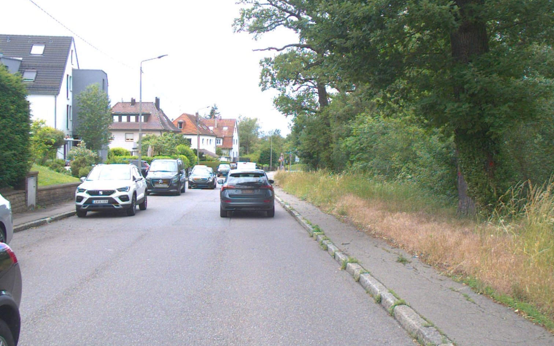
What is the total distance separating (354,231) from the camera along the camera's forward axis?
1433cm

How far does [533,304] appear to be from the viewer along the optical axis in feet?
21.8

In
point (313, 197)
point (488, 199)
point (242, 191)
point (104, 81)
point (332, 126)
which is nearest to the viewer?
point (488, 199)

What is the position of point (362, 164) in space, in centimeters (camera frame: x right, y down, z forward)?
(491, -45, 3420)

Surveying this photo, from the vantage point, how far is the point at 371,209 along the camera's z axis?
1804 centimetres

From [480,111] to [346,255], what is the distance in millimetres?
5740

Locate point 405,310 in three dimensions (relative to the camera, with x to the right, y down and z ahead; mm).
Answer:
(1383, 1406, 6405)

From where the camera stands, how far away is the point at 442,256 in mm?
9351

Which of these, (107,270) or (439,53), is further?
(439,53)

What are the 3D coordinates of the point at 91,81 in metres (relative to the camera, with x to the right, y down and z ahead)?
(-19.32, -9.15, 61.19)

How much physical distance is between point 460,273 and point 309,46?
7.63 metres

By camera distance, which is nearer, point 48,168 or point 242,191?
point 242,191

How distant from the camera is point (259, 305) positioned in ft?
22.7

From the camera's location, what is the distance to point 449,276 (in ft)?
27.2

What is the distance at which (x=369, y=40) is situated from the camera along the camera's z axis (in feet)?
43.6

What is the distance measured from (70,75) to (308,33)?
1971 inches

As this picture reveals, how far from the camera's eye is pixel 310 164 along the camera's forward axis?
2269 inches

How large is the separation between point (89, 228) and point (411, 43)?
10.1 m

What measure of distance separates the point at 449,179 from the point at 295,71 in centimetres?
2887

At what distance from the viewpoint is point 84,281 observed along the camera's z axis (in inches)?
326

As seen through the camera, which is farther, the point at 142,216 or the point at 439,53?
the point at 142,216

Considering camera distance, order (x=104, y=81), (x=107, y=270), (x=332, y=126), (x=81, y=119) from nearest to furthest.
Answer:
(x=107, y=270)
(x=332, y=126)
(x=81, y=119)
(x=104, y=81)

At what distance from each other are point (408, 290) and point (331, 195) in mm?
14014
